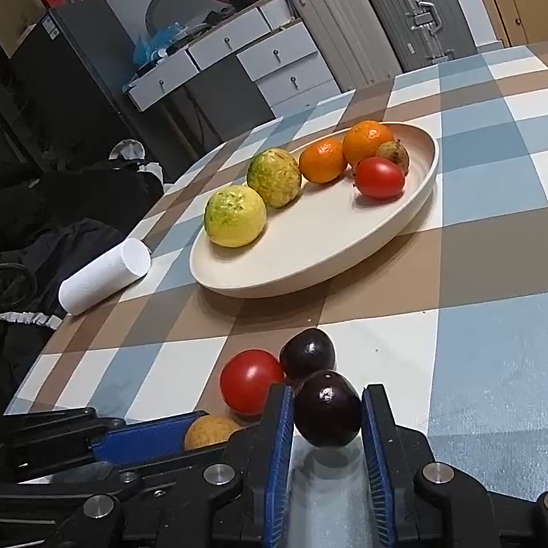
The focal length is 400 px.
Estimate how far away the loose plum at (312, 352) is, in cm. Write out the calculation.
Real size ≈ 2.6 cm
Opposite edges: (282, 369), (331, 342)
Apparent size = √((331 - 282)² + (369 - 342)²) = 56 px
Distance = focal length · real size / apparent size = 400 · 2.6 / 56 = 18.6 cm
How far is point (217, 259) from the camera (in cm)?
31.9
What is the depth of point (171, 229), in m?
0.481
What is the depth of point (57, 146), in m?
2.098
